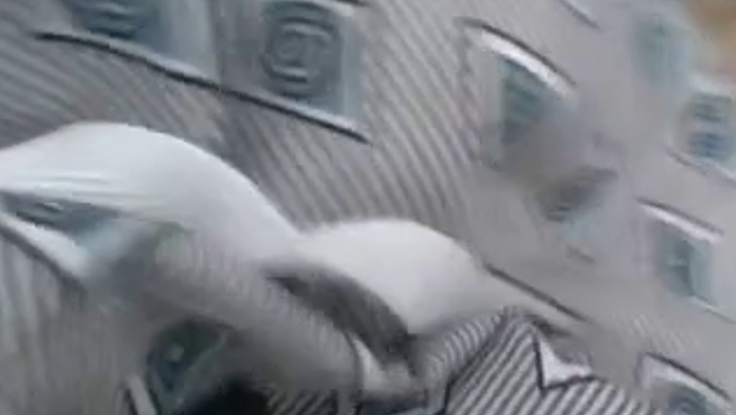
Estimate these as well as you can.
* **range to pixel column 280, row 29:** 9.2 cm
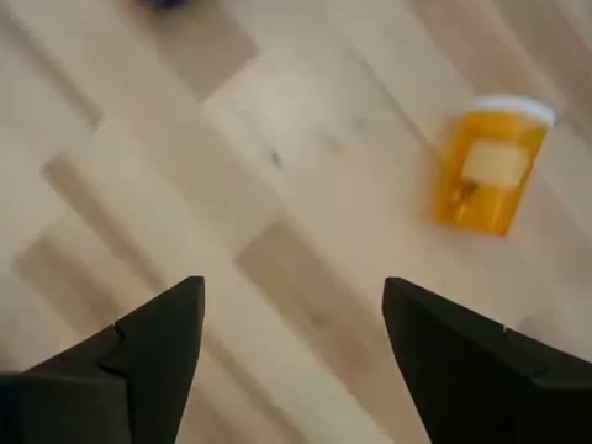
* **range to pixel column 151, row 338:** 6.6 cm
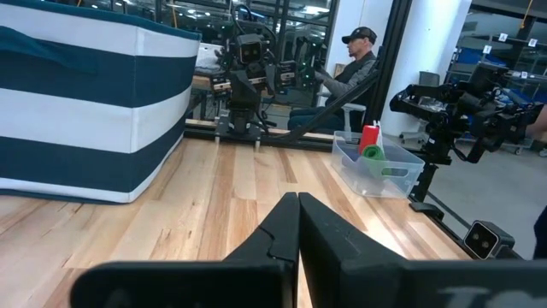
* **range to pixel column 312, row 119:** 76.5 cm
